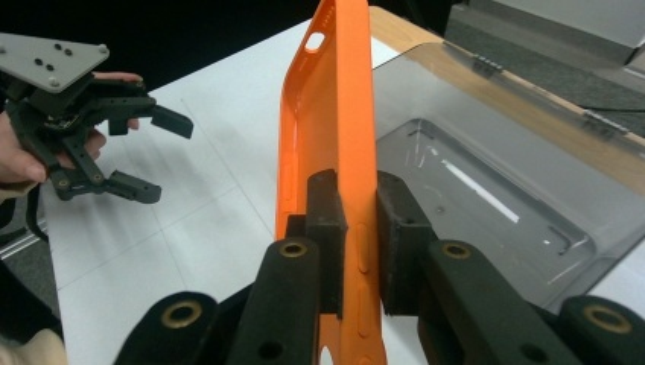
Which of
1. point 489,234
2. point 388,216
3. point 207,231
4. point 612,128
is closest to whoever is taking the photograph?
point 388,216

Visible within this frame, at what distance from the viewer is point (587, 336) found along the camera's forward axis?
51 mm

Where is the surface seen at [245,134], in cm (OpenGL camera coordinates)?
(-9.6, 6.0, -41.8)

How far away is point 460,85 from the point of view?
42.0 cm

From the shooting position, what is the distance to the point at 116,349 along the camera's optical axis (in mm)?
280

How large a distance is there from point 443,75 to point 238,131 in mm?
257

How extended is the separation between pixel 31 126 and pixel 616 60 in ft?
5.854

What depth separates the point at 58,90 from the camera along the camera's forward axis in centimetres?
23.9

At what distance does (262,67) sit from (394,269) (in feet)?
1.581

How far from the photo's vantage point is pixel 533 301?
264mm

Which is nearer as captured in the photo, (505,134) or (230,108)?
(505,134)

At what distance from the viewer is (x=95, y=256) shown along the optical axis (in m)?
0.336

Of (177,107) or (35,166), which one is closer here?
(35,166)

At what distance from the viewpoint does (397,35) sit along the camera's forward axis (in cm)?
55.9

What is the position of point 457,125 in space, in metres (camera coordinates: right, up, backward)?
(0.158, 0.066, -0.385)

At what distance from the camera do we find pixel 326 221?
7.5 centimetres

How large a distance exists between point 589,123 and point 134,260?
41.4 centimetres
